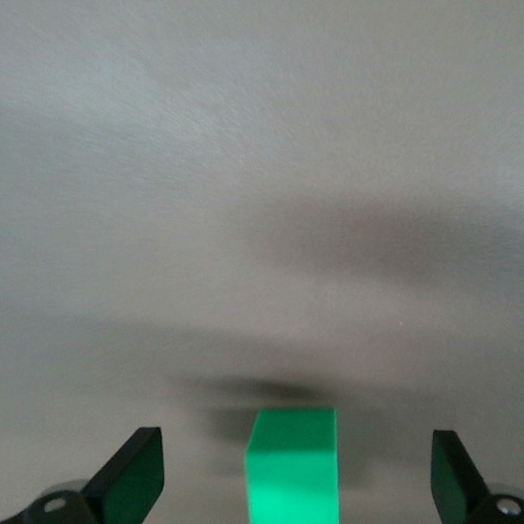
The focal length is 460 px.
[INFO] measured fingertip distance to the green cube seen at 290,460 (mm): 18
